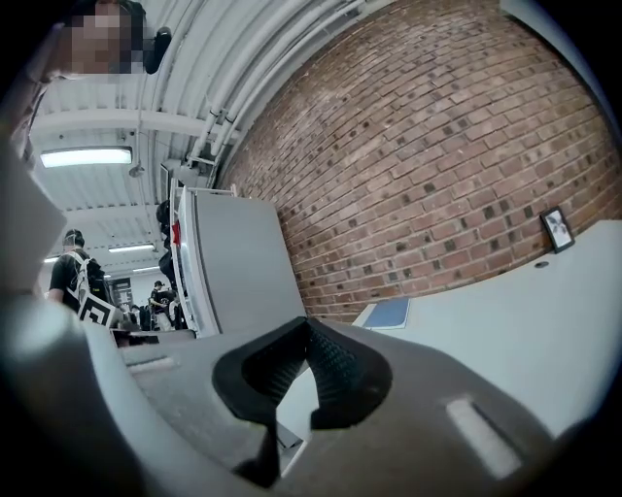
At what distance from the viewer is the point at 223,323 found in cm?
51.7

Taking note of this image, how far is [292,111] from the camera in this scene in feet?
2.81

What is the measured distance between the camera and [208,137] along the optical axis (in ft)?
4.05

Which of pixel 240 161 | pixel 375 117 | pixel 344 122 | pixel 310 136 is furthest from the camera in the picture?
pixel 240 161

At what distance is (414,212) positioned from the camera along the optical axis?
0.50 meters

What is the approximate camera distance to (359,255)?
682 mm

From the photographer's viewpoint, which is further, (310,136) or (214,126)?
(214,126)

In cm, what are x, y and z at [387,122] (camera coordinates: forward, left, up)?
(50.1, -36.1, 56.7)

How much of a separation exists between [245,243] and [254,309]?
32.9 centimetres

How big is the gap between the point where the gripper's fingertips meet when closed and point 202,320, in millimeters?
611

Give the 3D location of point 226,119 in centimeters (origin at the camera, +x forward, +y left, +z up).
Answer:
(102.2, 76.2, 120.5)

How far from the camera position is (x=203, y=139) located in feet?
3.61

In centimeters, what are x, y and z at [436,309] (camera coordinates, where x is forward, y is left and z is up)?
(36.9, -42.1, -20.2)

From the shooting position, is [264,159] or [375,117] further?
[264,159]

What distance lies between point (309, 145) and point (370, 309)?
95.9 centimetres

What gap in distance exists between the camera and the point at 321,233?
0.81 m

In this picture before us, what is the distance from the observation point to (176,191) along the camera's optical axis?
960 mm

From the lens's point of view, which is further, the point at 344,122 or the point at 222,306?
the point at 344,122

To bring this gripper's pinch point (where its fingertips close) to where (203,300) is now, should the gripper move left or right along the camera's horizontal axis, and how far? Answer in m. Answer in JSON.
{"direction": "left", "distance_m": 0.402}

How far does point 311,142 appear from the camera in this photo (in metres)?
0.78

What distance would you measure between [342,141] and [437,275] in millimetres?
766

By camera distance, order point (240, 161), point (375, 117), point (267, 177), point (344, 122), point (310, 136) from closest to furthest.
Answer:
point (375, 117) → point (344, 122) → point (310, 136) → point (267, 177) → point (240, 161)

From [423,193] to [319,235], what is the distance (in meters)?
0.54

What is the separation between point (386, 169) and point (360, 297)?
0.61m

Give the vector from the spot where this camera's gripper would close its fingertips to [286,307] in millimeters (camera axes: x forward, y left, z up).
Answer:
(667, 112, -278)

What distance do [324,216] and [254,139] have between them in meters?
1.16

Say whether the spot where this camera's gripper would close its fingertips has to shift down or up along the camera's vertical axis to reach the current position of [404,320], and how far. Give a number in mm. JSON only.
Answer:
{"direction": "down", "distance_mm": 175}
